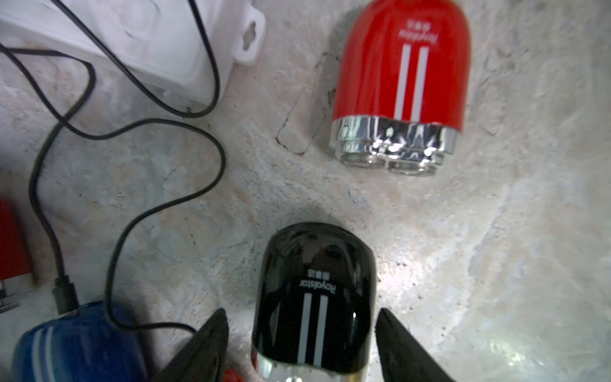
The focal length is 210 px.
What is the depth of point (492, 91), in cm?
11.5
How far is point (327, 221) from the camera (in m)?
0.121
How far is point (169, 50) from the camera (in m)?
0.096
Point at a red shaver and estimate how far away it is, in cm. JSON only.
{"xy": [400, 75], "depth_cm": 8.6}
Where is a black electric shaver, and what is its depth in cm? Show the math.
Location: (314, 290)
Opposite edges: (257, 298), (373, 309)
Apparent span = sqrt((373 - 257)^2 + (309 - 298)^2) = 117 px
Physical span ≈ 4.8 cm
Distance = focal length * physical span / apparent span = 210 * 4.8 / 117 = 8.6 cm
